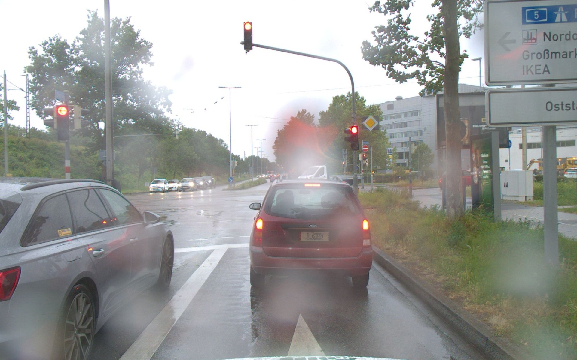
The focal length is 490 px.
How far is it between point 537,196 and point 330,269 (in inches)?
780

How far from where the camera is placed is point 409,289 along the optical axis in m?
7.12

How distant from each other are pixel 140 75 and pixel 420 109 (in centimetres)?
6647

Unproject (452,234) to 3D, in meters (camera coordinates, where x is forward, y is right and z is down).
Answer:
(8.71, 2.86, 0.99)

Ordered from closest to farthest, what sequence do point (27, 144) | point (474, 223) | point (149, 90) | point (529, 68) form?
point (529, 68)
point (474, 223)
point (27, 144)
point (149, 90)

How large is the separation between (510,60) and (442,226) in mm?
4495

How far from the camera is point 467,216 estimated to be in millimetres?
10191

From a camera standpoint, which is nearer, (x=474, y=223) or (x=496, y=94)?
(x=496, y=94)

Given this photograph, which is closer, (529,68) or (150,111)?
(529,68)

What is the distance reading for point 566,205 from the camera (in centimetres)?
1803

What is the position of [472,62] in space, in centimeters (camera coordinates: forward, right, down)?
(694, 257, -156)

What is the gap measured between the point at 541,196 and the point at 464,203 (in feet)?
47.0

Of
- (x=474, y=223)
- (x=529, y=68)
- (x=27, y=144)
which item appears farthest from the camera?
(x=27, y=144)

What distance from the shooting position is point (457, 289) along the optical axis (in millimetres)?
6948

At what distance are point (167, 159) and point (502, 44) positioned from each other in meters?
72.2

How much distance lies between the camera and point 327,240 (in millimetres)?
6041

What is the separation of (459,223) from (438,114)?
246 cm

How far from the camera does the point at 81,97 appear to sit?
5783 cm

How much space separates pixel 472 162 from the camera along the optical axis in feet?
23.0

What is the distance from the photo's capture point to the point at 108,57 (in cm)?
1485

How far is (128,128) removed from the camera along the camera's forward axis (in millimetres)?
58477

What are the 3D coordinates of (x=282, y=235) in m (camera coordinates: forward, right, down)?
(6.08, -0.14, 0.70)
